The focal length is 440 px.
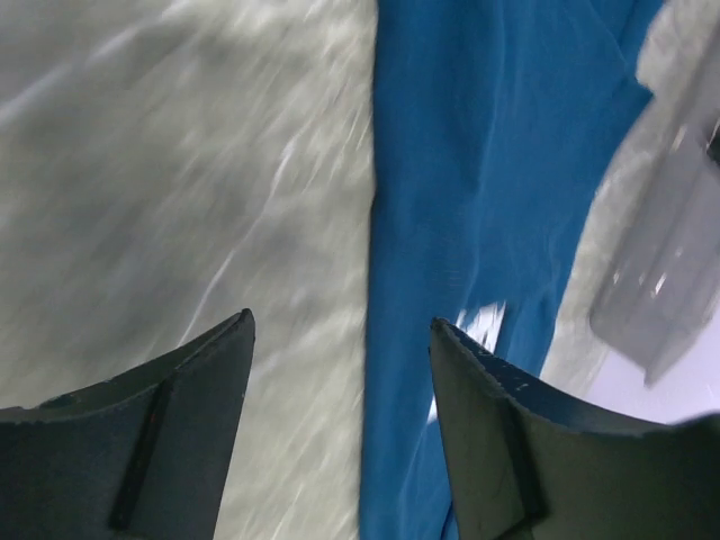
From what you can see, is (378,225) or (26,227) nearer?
(26,227)

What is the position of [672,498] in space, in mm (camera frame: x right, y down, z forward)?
(28, 20, 39)

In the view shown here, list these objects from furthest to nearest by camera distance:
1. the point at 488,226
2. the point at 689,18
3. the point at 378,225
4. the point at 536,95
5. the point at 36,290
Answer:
the point at 689,18
the point at 488,226
the point at 536,95
the point at 378,225
the point at 36,290

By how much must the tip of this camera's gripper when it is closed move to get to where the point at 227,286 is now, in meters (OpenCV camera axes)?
(-0.043, -0.013, 0.017)

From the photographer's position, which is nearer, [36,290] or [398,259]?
[36,290]

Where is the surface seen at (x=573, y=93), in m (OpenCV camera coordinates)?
(0.128, -0.106, 0.259)

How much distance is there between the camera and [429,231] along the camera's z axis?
0.731 feet

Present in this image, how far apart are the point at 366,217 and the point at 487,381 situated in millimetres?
123

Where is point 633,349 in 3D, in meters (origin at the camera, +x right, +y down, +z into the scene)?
(0.320, 0.089, 0.506)

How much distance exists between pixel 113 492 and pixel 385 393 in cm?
21.4

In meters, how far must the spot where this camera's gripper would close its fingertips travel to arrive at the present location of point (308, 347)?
0.068

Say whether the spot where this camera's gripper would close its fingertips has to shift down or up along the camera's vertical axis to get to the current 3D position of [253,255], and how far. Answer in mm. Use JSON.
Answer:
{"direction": "up", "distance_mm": 24}

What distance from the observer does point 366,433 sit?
28.1cm

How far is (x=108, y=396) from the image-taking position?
7.8cm

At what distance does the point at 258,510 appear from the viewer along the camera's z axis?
0.241 metres

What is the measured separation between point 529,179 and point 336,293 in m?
0.146

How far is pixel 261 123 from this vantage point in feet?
0.487

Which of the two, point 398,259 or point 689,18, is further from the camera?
point 689,18

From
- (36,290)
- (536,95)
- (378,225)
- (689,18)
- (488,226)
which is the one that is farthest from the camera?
(689,18)

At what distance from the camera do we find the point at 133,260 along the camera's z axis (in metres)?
0.139

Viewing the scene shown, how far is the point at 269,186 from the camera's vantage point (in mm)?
160

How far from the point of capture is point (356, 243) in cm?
20.4

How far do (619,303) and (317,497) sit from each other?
16.58 inches

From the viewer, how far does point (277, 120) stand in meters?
0.152

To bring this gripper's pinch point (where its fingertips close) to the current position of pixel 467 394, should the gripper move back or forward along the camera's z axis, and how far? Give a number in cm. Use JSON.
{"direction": "back", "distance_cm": 5.1}

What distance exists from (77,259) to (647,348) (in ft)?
1.852

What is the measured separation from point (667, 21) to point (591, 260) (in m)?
0.213
